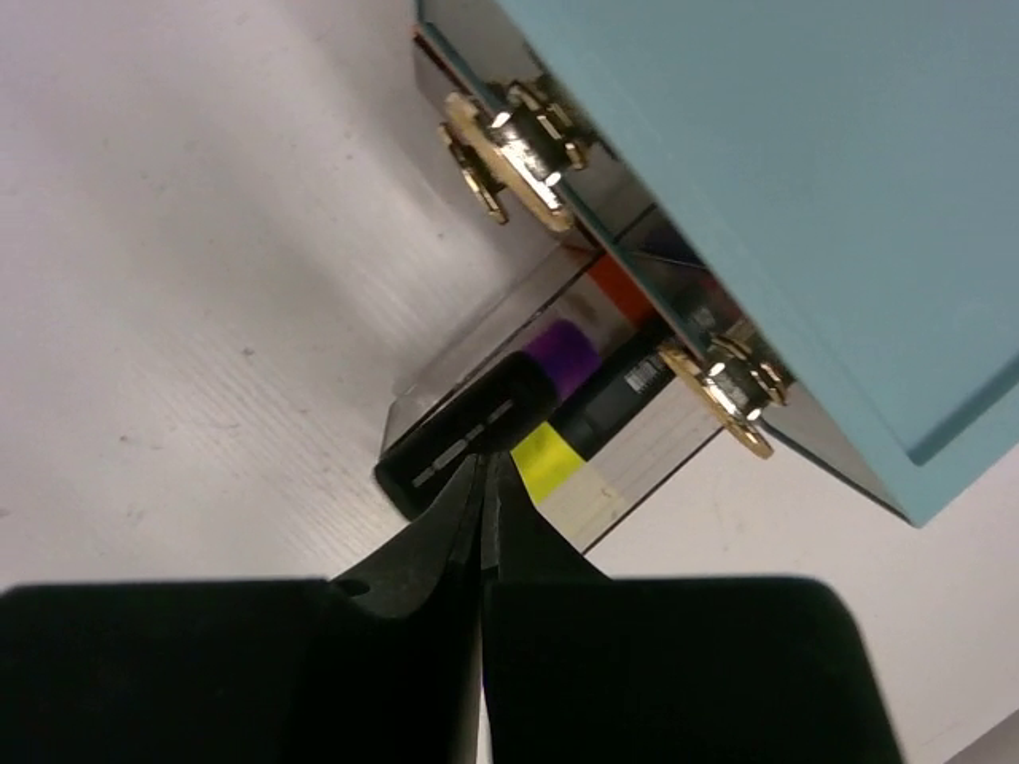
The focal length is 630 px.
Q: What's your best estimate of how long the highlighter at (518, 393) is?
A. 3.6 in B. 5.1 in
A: A. 3.6 in
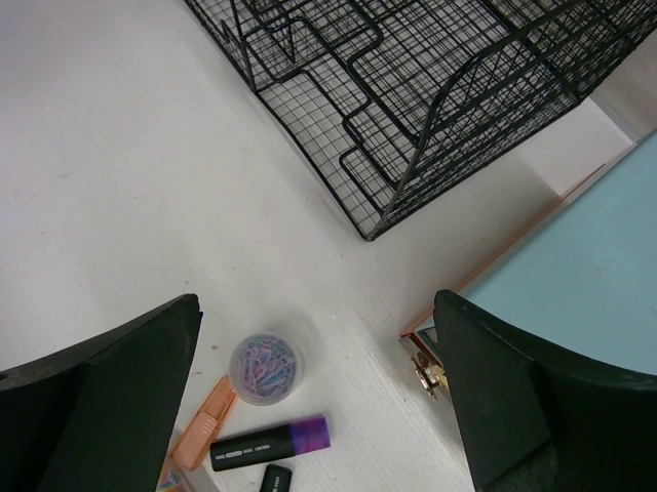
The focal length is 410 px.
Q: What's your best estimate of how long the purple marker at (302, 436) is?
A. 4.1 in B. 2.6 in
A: A. 4.1 in
